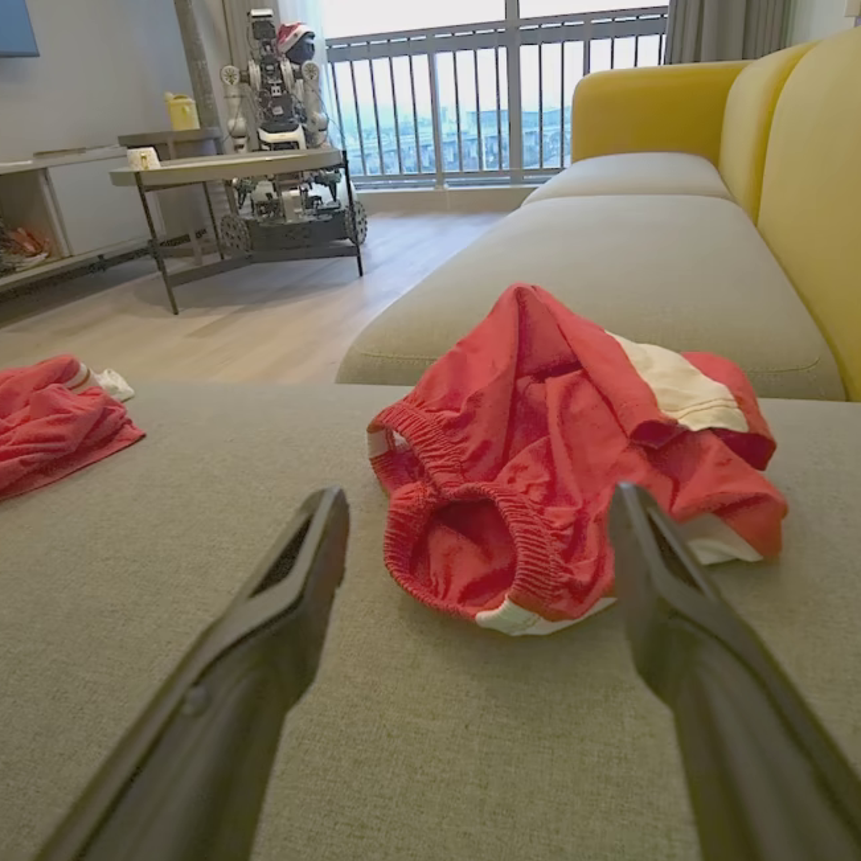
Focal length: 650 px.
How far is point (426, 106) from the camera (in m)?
3.965
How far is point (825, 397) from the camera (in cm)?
66.5
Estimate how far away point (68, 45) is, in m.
2.783
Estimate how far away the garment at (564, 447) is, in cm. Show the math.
Actual size ≈ 19.2 cm
Edges: (390, 507), (748, 384)
Apparent size = √((748 - 390)² + (507 - 384)²) = 379 px
Distance = focal length × actual size / apparent size = 650 × 19.2 / 379 = 32.9 cm
